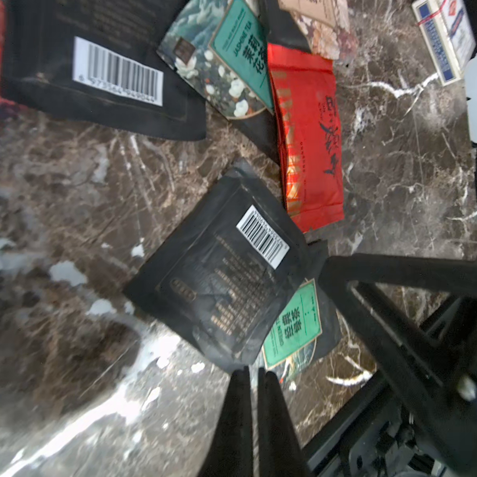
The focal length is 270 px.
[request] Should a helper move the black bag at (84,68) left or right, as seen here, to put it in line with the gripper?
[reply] right
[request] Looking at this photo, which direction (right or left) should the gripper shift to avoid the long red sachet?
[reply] left
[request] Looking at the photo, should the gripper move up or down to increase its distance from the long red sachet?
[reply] down
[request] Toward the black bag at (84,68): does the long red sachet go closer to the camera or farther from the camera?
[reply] closer
